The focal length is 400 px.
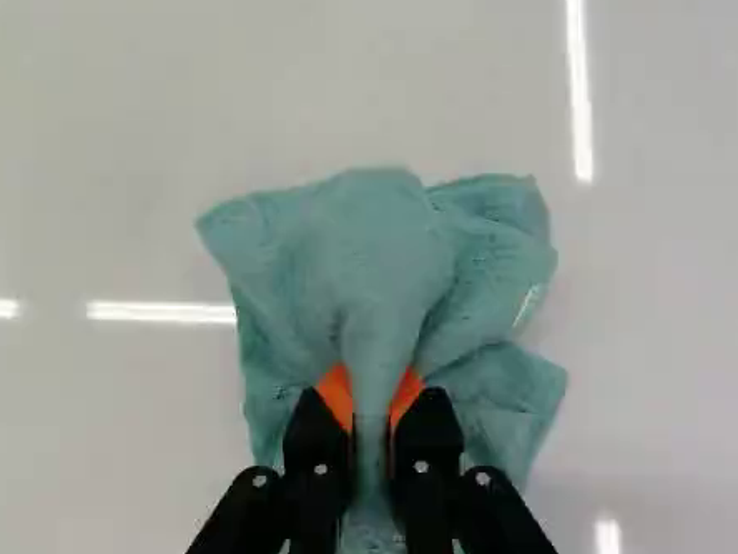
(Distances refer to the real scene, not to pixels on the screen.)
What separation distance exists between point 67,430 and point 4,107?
0.210 metres

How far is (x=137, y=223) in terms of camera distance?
235 millimetres

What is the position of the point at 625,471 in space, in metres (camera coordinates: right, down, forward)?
(0.134, 0.101, 0.197)

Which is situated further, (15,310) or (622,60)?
(622,60)

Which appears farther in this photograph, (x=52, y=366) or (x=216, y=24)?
(x=216, y=24)

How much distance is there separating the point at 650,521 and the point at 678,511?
0.016 metres

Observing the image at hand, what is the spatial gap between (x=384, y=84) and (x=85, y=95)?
7.47 inches

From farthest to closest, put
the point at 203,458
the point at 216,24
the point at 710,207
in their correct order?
the point at 216,24 > the point at 710,207 > the point at 203,458

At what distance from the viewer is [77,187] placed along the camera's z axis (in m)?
0.242

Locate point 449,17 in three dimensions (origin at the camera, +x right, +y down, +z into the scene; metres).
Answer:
(0.052, -0.166, 0.268)

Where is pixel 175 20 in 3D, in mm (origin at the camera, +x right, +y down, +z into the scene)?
(-127, -167, 270)

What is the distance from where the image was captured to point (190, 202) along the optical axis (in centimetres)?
23.8

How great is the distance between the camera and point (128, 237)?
0.765 feet

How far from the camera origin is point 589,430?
20.2 centimetres

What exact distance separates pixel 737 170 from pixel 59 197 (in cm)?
40.8

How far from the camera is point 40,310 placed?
22.3cm

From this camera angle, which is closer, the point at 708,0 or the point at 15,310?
the point at 15,310

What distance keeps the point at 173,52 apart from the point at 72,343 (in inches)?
7.54

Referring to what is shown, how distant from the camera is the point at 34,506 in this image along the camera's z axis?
196 millimetres

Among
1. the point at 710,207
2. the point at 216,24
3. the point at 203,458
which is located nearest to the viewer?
the point at 203,458

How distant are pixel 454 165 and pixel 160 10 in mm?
220

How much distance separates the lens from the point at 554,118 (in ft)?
0.816

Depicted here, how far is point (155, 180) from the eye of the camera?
0.793ft
